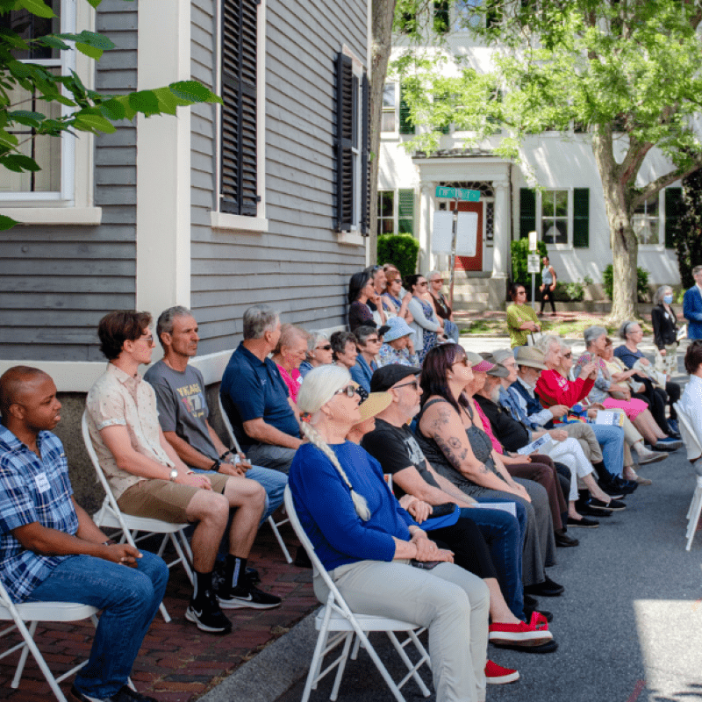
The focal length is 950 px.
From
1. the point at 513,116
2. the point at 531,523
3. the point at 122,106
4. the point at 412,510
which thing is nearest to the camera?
the point at 122,106

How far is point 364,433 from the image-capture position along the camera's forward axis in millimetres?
4742

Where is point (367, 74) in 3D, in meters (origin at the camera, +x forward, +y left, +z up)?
(13.05, -0.22, 3.79)

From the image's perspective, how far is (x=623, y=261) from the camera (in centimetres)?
2434

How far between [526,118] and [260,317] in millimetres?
18830

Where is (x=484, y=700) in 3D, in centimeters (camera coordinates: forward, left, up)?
(423, -59, -155)

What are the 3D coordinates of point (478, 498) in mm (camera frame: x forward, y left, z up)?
(5797, -777, -900)

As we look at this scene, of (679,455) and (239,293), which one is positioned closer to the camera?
(239,293)

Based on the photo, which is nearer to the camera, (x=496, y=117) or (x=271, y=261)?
(x=271, y=261)

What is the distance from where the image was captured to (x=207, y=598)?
501cm

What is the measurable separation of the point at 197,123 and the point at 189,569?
3445 millimetres

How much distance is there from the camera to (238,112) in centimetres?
804

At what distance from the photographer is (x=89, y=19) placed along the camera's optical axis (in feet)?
22.3

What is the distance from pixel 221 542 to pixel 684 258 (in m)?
26.4

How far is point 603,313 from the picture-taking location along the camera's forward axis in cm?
2831

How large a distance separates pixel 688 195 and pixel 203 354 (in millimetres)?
25438

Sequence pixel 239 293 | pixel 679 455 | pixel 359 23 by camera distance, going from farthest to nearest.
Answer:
pixel 359 23 > pixel 679 455 > pixel 239 293

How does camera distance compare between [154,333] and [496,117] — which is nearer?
[154,333]

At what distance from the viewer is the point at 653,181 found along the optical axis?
27266 millimetres

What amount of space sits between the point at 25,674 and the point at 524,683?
2334 mm

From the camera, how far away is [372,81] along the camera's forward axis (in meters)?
15.4

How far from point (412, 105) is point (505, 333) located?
957 centimetres

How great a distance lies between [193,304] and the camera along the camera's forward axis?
282 inches
